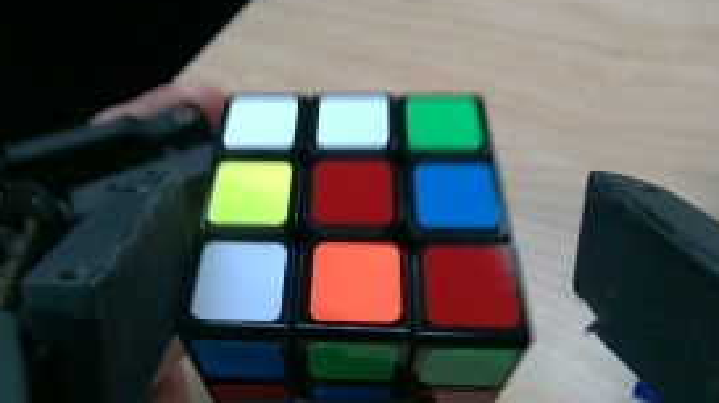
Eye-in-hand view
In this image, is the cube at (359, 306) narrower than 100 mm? yes
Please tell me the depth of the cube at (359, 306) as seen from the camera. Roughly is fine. 4 in
